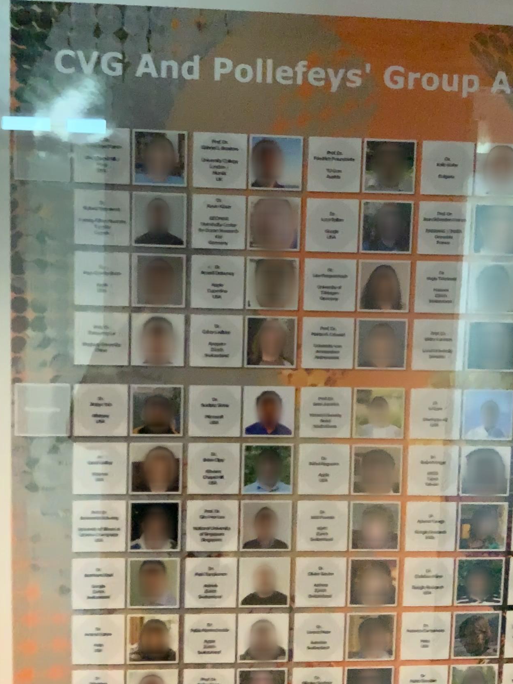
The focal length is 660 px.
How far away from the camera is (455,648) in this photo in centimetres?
95

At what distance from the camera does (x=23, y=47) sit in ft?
2.74

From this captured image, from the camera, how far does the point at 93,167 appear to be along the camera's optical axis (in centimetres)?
85

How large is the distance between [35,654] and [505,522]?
0.68 meters

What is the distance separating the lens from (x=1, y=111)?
84cm

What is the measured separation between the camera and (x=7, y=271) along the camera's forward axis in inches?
34.0

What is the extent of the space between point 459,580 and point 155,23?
87cm

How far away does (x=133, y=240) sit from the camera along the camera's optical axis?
0.87 meters

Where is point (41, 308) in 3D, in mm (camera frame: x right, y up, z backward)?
(-283, 45, -868)

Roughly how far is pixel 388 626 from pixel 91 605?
0.42 meters

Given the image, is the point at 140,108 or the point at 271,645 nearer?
the point at 140,108

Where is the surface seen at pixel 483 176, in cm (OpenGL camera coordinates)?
(31, 23, -89)

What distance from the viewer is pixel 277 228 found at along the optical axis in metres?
0.88

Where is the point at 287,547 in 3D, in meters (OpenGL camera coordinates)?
(0.04, -0.28, -0.92)

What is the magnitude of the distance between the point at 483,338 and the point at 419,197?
21 centimetres

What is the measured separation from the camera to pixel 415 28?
867 millimetres

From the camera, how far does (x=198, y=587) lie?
92 cm

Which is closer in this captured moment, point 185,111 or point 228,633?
point 185,111

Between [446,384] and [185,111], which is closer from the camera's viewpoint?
[185,111]

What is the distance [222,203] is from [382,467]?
0.42 meters

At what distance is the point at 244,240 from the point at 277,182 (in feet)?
0.29
